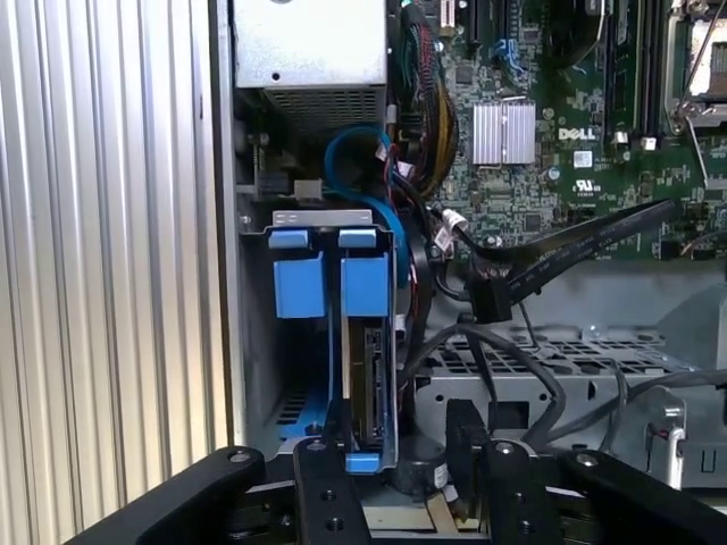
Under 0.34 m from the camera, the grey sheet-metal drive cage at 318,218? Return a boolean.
True
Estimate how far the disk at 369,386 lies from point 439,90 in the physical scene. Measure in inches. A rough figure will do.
I'd say 6 in.
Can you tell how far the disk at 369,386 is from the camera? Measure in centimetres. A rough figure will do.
Roughly 21 cm.
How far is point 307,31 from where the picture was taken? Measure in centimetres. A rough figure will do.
It's roughly 18 cm from the lens.
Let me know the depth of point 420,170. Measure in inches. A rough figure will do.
Maybe 11 in.
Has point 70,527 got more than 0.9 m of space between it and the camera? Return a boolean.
False
